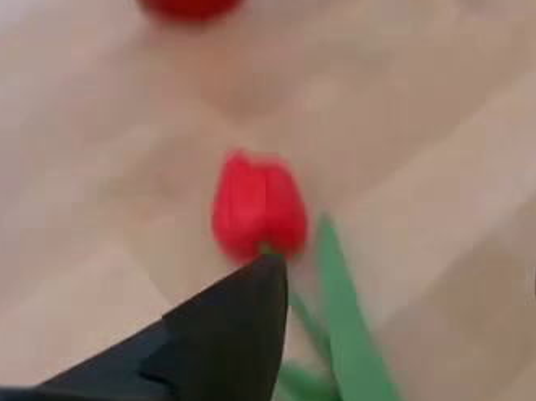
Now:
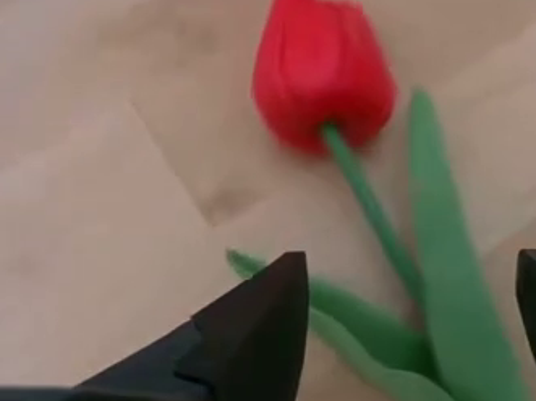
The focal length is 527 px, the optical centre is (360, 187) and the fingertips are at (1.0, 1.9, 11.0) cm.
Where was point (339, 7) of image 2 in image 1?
[266, 168]
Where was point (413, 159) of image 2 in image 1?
[322, 262]
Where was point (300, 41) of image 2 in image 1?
[240, 193]
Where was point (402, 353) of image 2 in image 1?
[318, 397]
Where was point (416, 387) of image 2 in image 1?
out of view
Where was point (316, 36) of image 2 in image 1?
[251, 189]
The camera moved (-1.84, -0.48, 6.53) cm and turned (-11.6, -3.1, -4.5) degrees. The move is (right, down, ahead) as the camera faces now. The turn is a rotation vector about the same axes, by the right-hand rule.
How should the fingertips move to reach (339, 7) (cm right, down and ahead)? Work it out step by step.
In image 1: (266, 168)
Lens distortion: small
With the camera's turn undone = (266, 168) rotated by (11.6, 3.1, 4.5) degrees = (299, 53)
Shift in y = 53 - 7 = 46 px
Pixels from centre = 53 - 187 = -134 px
Depth = (focal length * move down - pixels from centre * move ahead) / shift = (527 * (-0.48) - (-134) * 6.53) / 46 = (-252.96 - (-875.02)) / 46 = 622.06 / 46 = 13.5 cm
Right of the camera = (x - centre x) * depth / focal length = (339 - 360) * 13.5 / 527 = -0.5 cm
Down from the camera = (y - centre y) * depth / focal length = (7 - 187) * 13.5 / 527 = -4.6 cm
Offset = (right, down, depth) - fingertips = (-0.5, -4.6, 13.5) - (1.0, 1.9, 11.0) = (-1.5, -6.5, 2.5) cm
Would closing now pinch that exact spot? no
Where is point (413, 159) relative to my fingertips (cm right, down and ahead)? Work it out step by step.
In image 1: (322, 262)
Lens distortion: small
With the camera's turn undone = (322, 262) rotated by (11.6, 3.1, 4.5) degrees = (349, 153)
Shift in x = 349 - 413 = -64 px
Pixels from centre = 349 - 360 = -11 px
Depth = (focal length * move right - pixels from centre * move ahead) / shift = (527 * (-1.84) - (-11) * 6.53) / (-64) = (-969.68 - (-71.83)) / (-64) = -897.85 / (-64) = 14.0 cm
Right of the camera = (x - centre x) * depth / focal length = (413 - 360) * 14.0 / 527 = 1.4 cm
Down from the camera = (y - centre y) * depth / focal length = (159 - 187) * 14.0 / 527 = -0.7 cm
Offset = (right, down, depth) - fingertips = (1.4, -0.7, 14.0) - (1.0, 1.9, 11.0) = (0.4, -2.6, 3.0) cm
Would closing now pinch that exact spot? no
